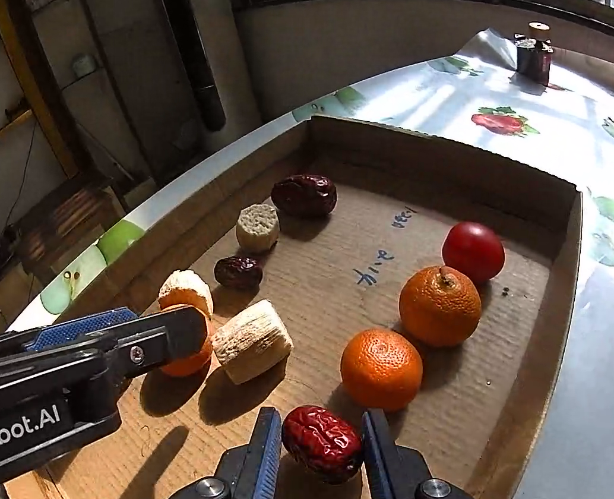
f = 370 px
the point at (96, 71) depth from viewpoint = 142.5 centimetres
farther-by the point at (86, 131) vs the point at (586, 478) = 145.3 centimetres
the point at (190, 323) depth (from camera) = 12.9 centimetres
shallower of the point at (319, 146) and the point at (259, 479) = The point at (259, 479)
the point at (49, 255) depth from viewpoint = 89.5 centimetres
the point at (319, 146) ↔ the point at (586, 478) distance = 27.2 centimetres
